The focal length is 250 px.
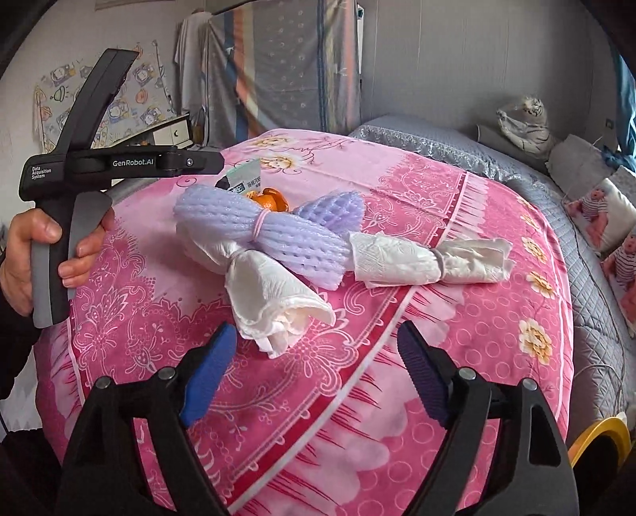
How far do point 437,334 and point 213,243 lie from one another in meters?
0.19

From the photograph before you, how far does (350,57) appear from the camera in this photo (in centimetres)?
137.5

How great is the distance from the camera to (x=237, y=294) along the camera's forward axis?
0.15 m

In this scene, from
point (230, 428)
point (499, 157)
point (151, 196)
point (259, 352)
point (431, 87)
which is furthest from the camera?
point (431, 87)

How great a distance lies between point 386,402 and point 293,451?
64 mm

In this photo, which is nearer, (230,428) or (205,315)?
(230,428)

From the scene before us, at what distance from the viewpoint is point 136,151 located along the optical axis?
10.3 centimetres

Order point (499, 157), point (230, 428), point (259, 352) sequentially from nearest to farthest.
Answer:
point (230, 428) → point (259, 352) → point (499, 157)

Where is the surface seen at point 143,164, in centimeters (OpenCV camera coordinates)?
(-10.2, -5.5, 10.8)

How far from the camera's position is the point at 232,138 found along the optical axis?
2.21 metres

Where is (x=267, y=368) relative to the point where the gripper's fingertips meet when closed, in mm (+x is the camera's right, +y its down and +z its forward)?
(-35, 38, 20)

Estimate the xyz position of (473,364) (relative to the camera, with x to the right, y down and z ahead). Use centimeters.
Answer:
(11.8, 8.1, 14.4)

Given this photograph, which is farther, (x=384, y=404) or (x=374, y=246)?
(x=374, y=246)

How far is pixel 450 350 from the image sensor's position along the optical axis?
0.16 metres

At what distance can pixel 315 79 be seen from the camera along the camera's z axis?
1545mm

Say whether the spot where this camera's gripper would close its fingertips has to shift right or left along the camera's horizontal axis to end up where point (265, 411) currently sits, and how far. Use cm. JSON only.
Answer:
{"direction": "left", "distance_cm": 3.3}

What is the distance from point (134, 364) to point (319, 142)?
52.8 centimetres

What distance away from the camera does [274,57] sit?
1523mm

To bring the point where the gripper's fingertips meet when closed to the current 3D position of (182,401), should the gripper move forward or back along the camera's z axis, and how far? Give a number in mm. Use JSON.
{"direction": "back", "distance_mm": 69}

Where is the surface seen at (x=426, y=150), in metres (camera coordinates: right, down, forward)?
(0.598, -0.592, 1.154)

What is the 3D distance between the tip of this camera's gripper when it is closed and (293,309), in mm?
22

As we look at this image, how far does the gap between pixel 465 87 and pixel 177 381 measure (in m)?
2.43

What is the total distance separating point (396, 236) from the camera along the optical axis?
10.40 inches

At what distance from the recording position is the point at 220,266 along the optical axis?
18.7 centimetres

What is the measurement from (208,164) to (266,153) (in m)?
0.33

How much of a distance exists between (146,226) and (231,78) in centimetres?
234.4

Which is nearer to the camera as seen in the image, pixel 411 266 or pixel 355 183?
pixel 411 266
